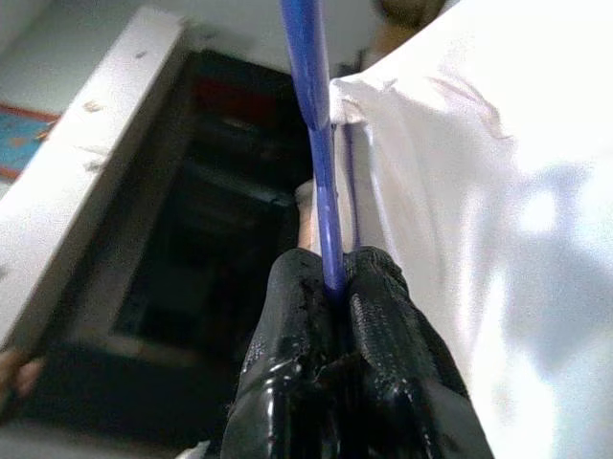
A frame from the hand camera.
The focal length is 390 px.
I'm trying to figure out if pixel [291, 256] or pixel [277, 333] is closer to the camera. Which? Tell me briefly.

Pixel [277, 333] is in front.

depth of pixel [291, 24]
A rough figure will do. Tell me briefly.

Maybe 66 millimeters.

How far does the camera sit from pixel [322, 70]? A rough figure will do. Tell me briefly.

Looks like 70 millimeters.

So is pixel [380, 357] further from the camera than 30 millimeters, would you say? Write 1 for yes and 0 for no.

1

